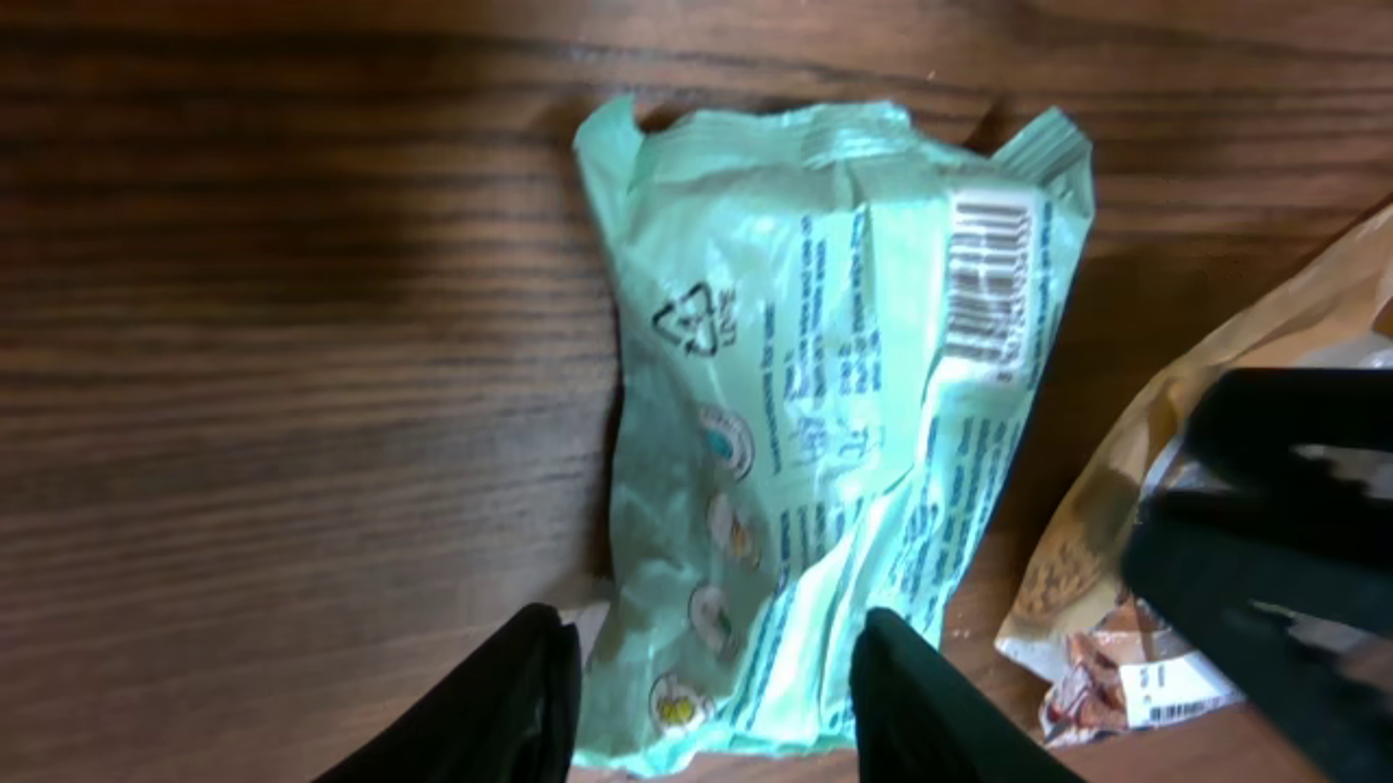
Moving a pointer leftward across the image, is the black barcode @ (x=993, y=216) reached after the recycling triangle marked LDPE?
=> No
When passing the black barcode over to the recycling triangle marked LDPE, does the object travel rightward in the photo?
=> No
